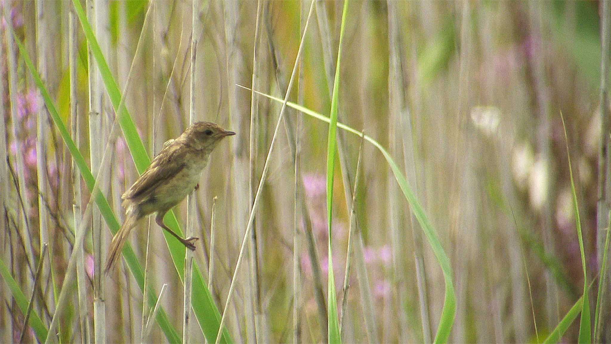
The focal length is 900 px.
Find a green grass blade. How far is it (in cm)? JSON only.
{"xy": [586, 302], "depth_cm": 56.1}
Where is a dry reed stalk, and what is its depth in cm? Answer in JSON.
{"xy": [300, 196], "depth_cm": 62.2}
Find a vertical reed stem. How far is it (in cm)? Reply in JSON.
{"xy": [78, 178], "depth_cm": 62.0}
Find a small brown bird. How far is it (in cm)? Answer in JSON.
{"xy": [167, 182], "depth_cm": 62.4}
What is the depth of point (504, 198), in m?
0.73
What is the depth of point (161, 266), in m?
0.82
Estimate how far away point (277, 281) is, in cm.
81.2
